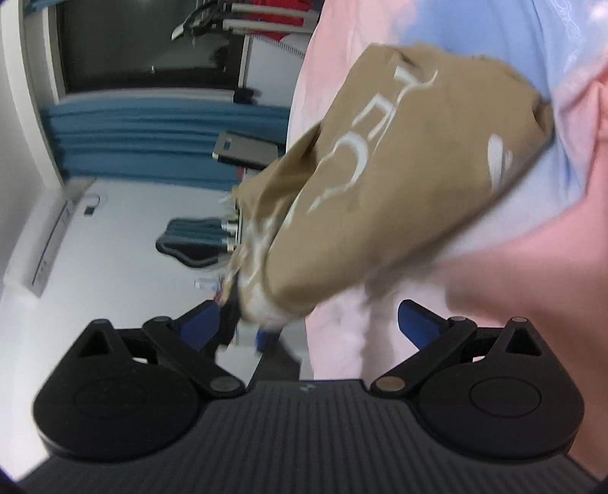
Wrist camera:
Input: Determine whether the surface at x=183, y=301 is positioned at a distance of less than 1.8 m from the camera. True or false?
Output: True.
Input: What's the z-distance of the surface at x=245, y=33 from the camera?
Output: 0.91 m.
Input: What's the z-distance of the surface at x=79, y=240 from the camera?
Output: 1.49 m.
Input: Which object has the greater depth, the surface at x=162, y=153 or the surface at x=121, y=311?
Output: The surface at x=162, y=153.
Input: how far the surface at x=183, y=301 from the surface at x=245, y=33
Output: 1.40 m.
